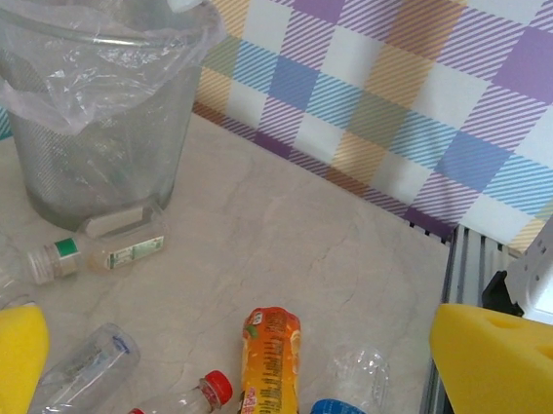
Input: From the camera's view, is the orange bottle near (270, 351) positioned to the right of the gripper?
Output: Yes
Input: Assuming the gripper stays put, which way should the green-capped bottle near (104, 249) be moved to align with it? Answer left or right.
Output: Right
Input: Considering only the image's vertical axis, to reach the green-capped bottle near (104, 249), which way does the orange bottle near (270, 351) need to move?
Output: Up
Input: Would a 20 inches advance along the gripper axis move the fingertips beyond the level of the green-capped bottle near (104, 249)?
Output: Yes
